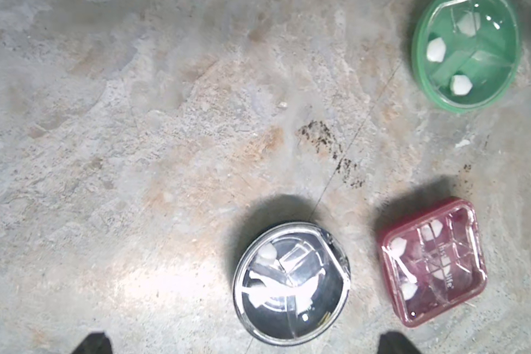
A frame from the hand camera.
For a person standing where the camera is and facing the same way, which hand, right or left, is farther from the dark pink pillbox? Left
If the camera pans left, does the dark pink pillbox leave the frame later or earlier than whatever is at the centre right now? Earlier
